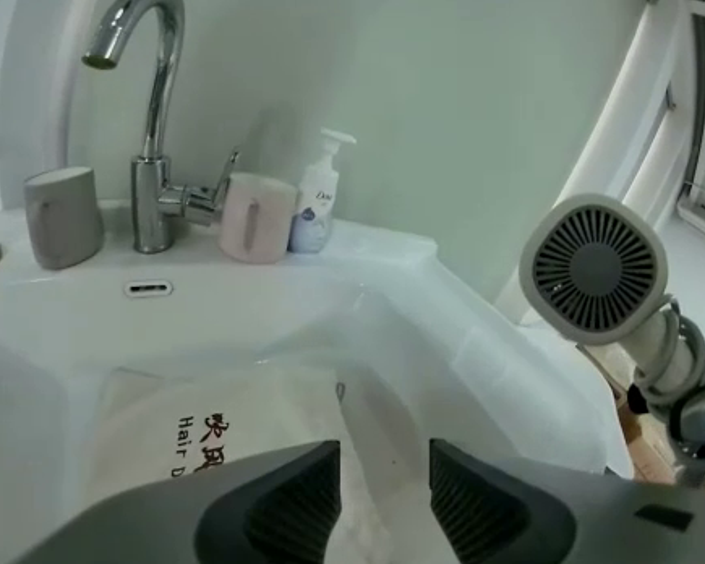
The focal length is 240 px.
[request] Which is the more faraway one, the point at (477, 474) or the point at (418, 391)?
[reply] The point at (418, 391)
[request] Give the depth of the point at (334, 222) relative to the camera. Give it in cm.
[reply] Around 43.3 centimeters
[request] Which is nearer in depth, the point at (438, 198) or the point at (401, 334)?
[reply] The point at (401, 334)
